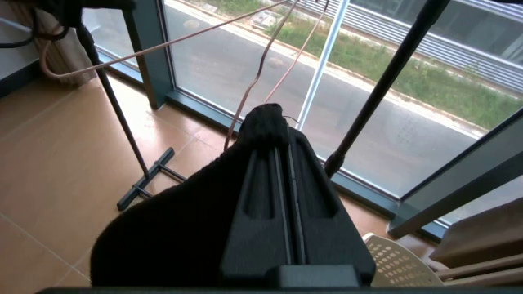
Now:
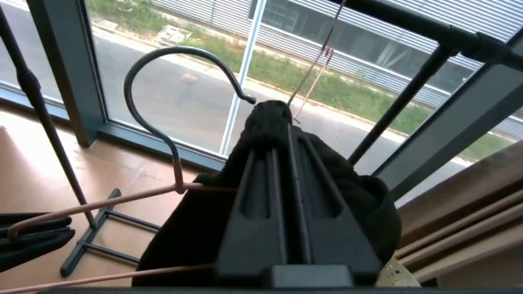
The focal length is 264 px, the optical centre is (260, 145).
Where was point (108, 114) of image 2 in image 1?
[175, 82]
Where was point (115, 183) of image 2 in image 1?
[172, 142]
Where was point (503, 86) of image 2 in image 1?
out of view
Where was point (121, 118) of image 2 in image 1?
[187, 87]
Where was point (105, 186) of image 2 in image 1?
[164, 144]
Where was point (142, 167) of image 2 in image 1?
[197, 133]
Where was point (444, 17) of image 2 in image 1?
out of view
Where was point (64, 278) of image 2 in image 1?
[119, 211]
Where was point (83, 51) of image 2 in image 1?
[156, 23]
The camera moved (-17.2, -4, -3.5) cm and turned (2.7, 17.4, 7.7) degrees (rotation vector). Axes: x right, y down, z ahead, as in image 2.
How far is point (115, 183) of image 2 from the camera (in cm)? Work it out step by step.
Match in image 1: (172, 142)
Lens distortion: small
Without the rotation = (172, 142) rotated by (-2.7, -17.4, -7.7) degrees = (71, 175)
Parallax in x = 71 - 115 = -44 px
Pixels from centre = 71 - 260 = -189 px
Depth = (focal length * move right - pixels from centre * move ahead) / parallax = (264 * (-17.2) - (-189) * (-3.5)) / (-44) = (-4540.8 - 661.5) / (-44) = -5202.3 / (-44) = 118.2 cm
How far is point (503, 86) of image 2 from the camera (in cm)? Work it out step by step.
Match in image 1: out of view, so can't triangulate
Depth by eye ≈ 80.7 cm
